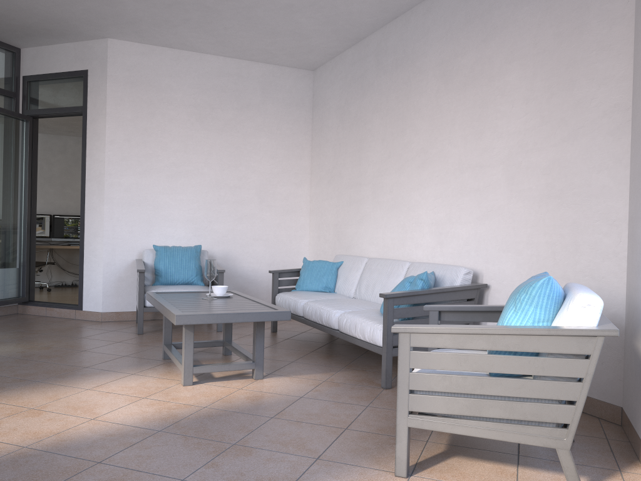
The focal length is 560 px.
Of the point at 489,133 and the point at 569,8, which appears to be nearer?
the point at 569,8

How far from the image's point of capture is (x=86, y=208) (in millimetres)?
5761

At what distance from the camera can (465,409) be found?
211cm

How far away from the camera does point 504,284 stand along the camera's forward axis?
3.67 m

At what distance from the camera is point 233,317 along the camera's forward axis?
3.30 m

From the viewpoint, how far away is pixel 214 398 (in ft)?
10.4

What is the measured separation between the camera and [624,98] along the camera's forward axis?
291 cm

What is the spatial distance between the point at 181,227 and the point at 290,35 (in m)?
2.30

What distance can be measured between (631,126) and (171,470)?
108 inches

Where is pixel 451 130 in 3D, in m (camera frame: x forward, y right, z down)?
(4.22, 0.99, -0.83)

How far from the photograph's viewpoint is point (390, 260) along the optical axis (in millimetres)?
4613

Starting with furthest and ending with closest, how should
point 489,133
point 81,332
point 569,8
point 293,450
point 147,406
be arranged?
point 81,332 → point 489,133 → point 569,8 → point 147,406 → point 293,450

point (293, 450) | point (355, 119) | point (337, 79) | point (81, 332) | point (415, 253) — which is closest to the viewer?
point (293, 450)

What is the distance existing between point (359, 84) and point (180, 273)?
259 centimetres

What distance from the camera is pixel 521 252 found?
354 cm

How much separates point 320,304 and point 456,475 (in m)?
2.33

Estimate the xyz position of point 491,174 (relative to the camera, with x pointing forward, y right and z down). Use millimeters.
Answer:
(3807, 1170, -453)

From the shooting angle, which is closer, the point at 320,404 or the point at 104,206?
the point at 320,404

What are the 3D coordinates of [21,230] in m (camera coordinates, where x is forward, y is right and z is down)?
(5.97, -3.21, -0.11)

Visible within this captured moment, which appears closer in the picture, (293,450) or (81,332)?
(293,450)

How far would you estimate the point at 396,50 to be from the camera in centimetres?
494

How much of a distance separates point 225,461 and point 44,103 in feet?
16.7

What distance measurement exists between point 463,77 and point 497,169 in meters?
0.81
